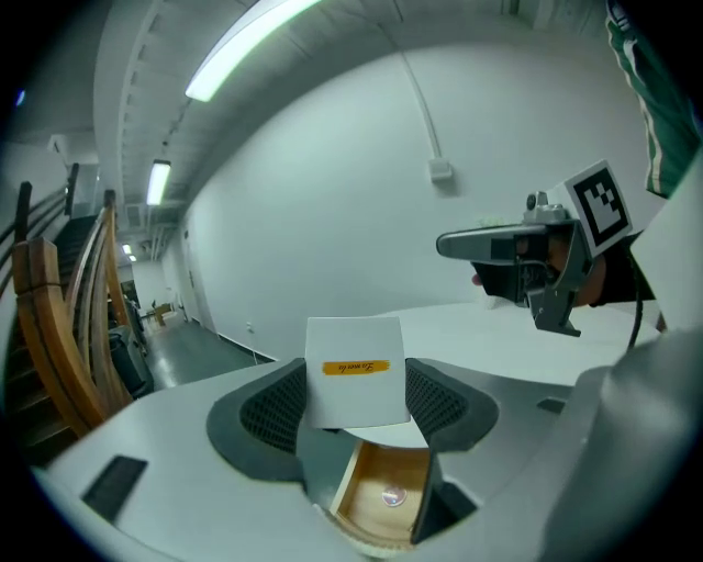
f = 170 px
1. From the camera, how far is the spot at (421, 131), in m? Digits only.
0.576
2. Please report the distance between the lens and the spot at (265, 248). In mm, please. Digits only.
1167
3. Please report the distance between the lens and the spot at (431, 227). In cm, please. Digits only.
66.8
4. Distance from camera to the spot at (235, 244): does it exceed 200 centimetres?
No.
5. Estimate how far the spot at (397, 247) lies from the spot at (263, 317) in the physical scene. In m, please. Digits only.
1.306
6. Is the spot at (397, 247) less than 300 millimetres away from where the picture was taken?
No.
